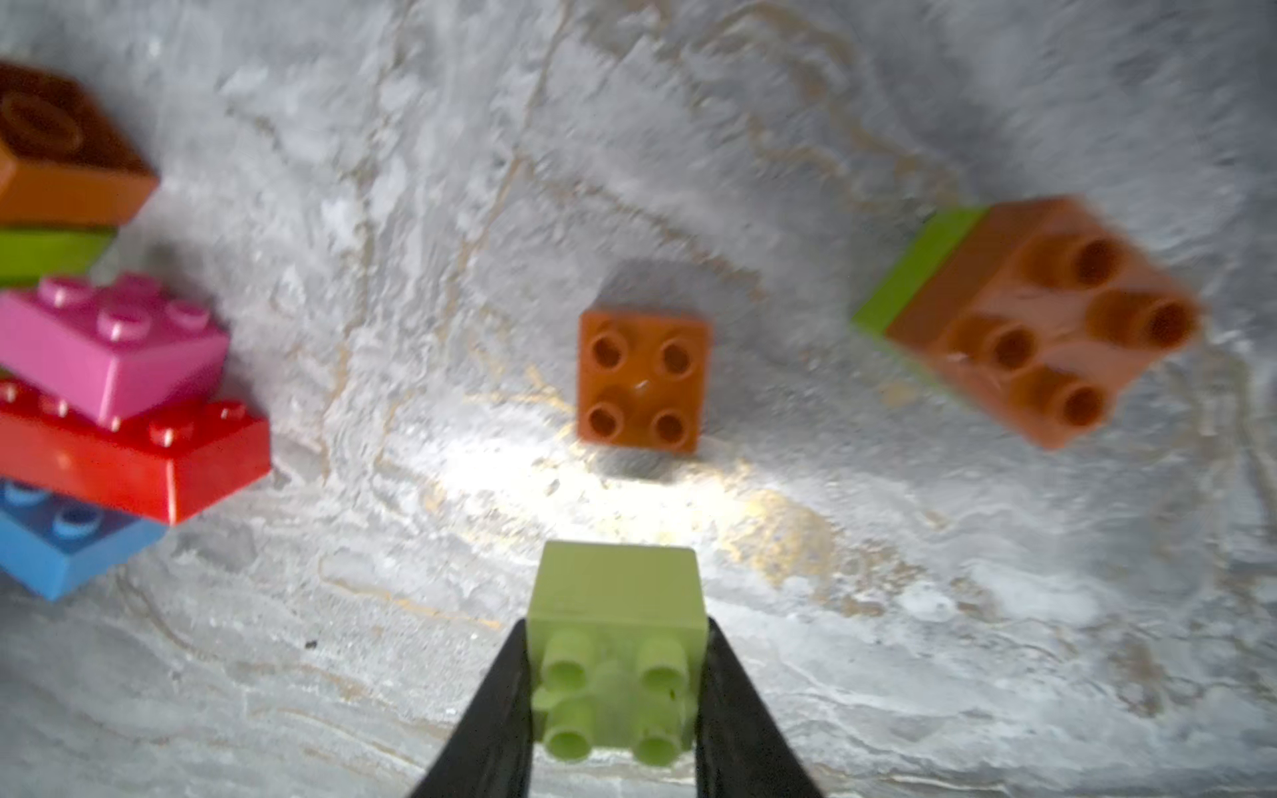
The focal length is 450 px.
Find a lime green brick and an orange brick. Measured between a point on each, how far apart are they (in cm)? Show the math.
Lime green brick: pixel (615, 594), depth ~ 8.7 cm
Orange brick: pixel (644, 379), depth ~ 10.9 cm
Gap in the image plane ~ 4.0 cm
Depth gap = 10.9 - 8.7 = 2.2 cm
Straight-line distance = sqrt(gap in the image plane**2 + depth gap**2) = sqrt(4.0**2 + 2.2**2) = 4.6 cm
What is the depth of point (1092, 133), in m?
0.10
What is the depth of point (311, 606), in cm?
16.5
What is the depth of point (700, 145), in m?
0.11
